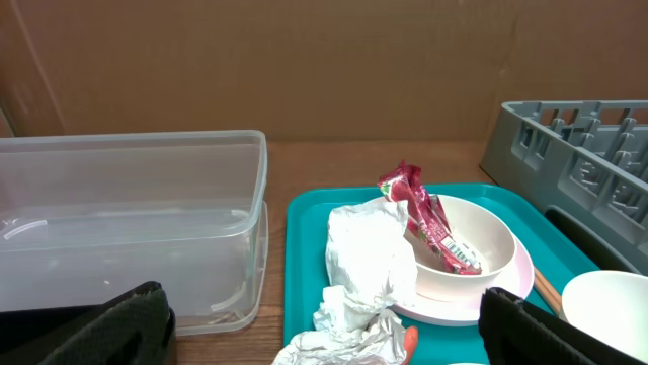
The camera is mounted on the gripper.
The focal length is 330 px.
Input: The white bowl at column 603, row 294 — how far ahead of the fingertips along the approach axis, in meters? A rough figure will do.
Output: About 0.09 m along the axis.
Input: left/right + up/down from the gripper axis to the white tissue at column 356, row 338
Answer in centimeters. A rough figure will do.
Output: Go 2 cm right and 13 cm down.
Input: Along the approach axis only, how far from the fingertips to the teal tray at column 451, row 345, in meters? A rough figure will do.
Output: Roughly 0.11 m ahead of the tips.
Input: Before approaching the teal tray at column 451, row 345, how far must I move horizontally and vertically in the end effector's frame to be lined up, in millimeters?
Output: The gripper should go 101 mm right and 157 mm down.
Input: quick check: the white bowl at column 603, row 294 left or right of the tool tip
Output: I'd say right.
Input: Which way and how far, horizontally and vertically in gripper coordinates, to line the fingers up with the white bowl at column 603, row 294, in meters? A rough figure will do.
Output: Shift 0.18 m right and 0.08 m down.
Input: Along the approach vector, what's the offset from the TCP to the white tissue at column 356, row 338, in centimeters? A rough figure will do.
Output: About 9 cm along the axis.
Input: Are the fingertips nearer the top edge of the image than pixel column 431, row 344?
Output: Yes.
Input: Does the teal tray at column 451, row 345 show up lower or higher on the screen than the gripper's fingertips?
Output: In the picture, the teal tray at column 451, row 345 appears lower than the gripper's fingertips.
